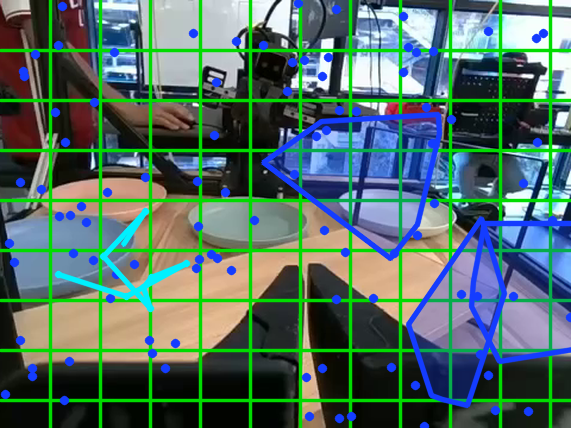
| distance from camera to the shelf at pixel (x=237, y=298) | 34.4 cm |
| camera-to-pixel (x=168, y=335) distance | 29.0 cm |
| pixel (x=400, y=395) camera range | 4.7 cm |
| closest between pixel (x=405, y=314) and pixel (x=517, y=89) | pixel (x=405, y=314) |
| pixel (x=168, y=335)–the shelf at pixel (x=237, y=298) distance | 7.3 cm |
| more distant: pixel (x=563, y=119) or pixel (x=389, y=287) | pixel (x=563, y=119) |
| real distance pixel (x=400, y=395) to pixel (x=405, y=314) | 32.3 cm |
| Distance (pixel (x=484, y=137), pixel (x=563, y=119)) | 120.7 cm |
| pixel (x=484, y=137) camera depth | 243.5 cm |
